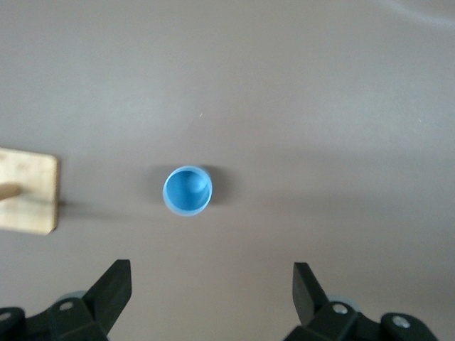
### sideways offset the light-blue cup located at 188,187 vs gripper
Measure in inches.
2.8 inches left

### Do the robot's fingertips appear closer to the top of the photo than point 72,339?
yes

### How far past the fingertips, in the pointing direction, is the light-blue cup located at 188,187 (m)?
0.388 meters

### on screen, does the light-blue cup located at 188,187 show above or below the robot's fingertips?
above

